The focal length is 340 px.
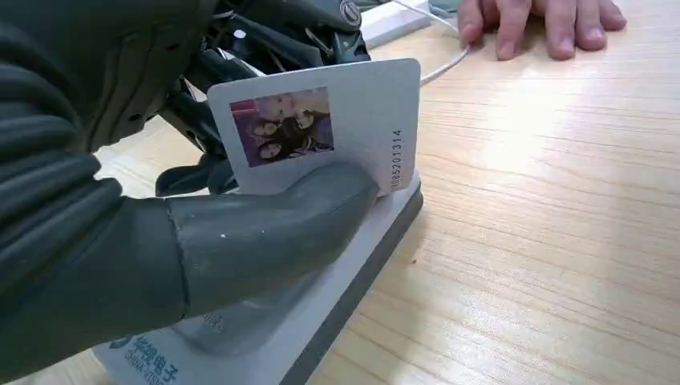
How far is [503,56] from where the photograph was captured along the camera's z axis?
0.256m

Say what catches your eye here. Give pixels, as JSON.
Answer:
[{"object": "white card", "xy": [346, 119]}, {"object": "flat white sensor", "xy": [320, 297]}]

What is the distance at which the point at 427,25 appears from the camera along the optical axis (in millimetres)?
369

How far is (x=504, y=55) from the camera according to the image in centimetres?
25.6

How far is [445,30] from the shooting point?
34.2 cm
